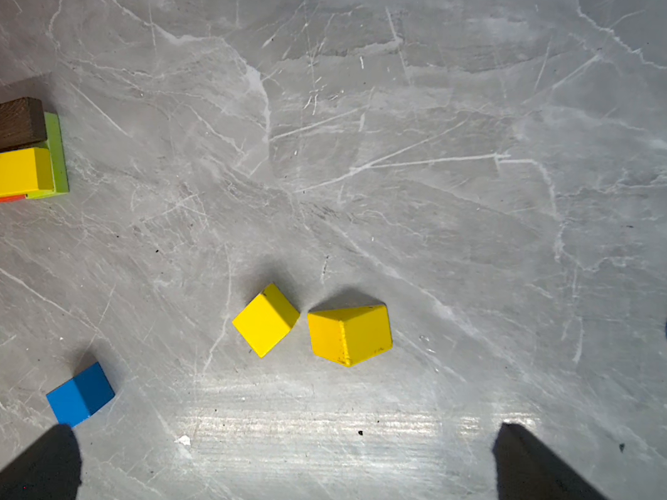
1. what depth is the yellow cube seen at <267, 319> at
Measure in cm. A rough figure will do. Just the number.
27
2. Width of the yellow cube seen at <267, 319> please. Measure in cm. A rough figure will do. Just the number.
4
